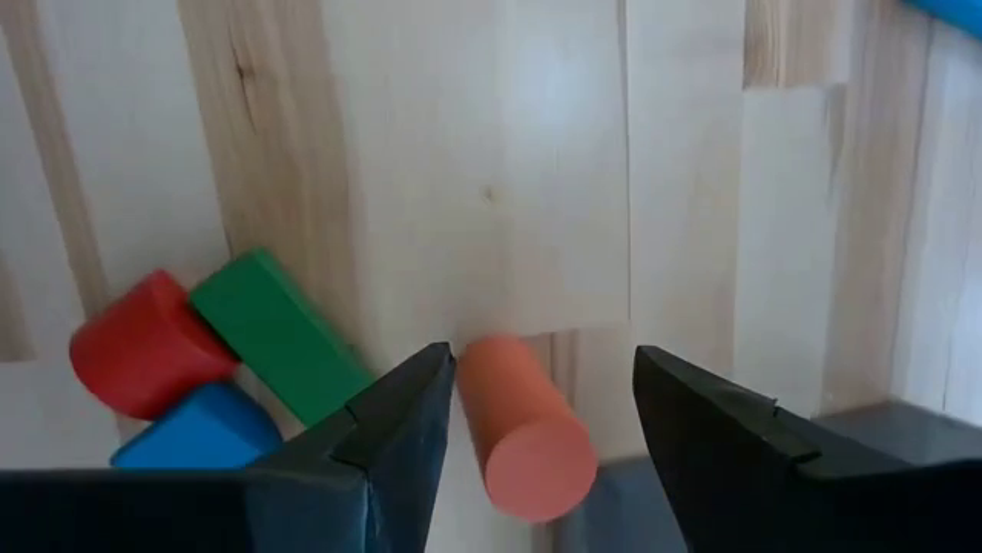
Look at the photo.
Q1. If the salmon cylinder seen at x=523, y=427 had been mistakenly moved to exactly where the green bar is, which way would it need to go back in the image, right or left?
A1. Right.

Q2. A mislabeled point sits on the blue block seen at x=200, y=435 although it was supposed to mark the salmon cylinder seen at x=523, y=427. Is the mistake an offset to the right or left?
A2. Left.

Q3. With image rows numbered from the top starting at zero, is the row number of the green bar larger than that of the blue block seen at x=200, y=435?
A3. No.

Q4. Going to the green bar and then back again, does the gripper move leftward first, in the camera's view?
A4. Yes.

